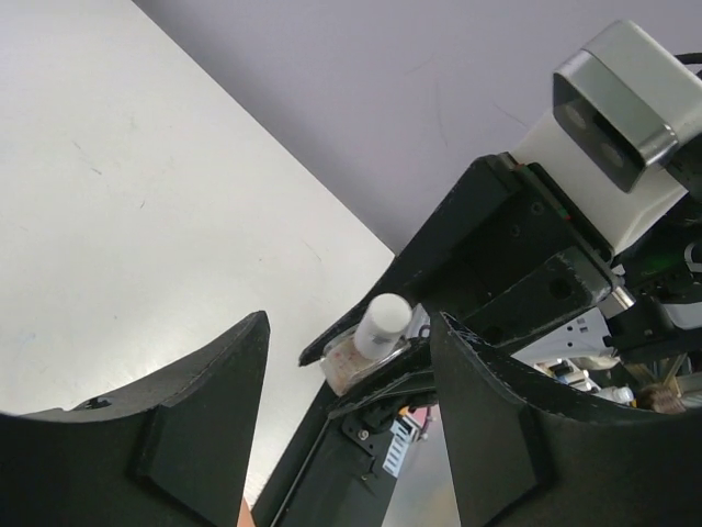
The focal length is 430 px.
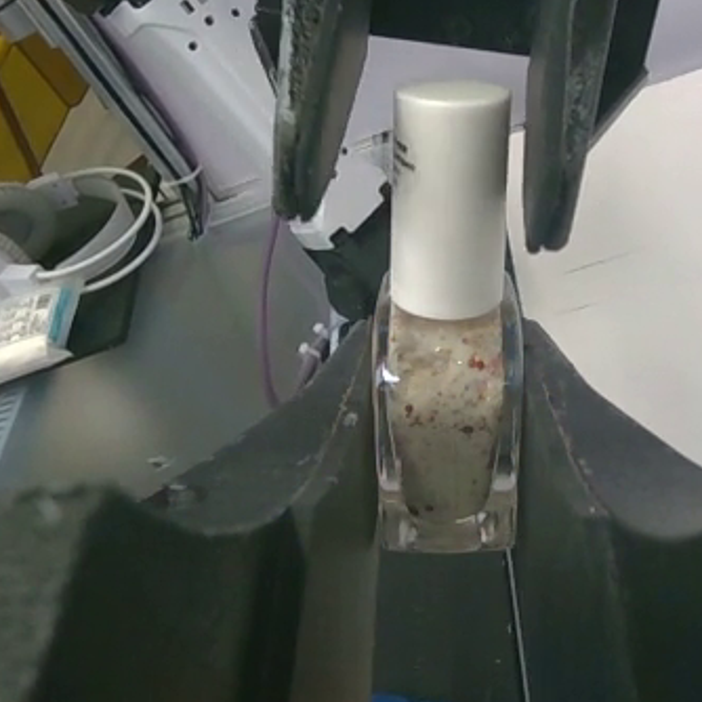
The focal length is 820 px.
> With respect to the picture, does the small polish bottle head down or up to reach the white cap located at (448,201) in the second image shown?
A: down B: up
B
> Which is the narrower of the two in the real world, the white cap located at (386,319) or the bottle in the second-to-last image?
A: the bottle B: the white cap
B
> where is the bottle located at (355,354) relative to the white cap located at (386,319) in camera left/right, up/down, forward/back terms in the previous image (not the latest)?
0.012 m to the left, then 0.017 m down, then 0.022 m forward
